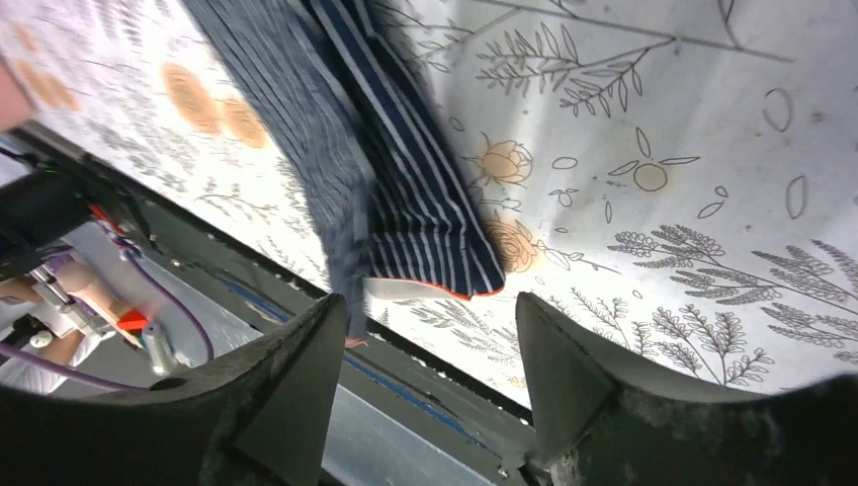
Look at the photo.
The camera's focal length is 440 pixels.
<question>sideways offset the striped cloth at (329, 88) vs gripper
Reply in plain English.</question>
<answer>About 38 mm left, I think.</answer>
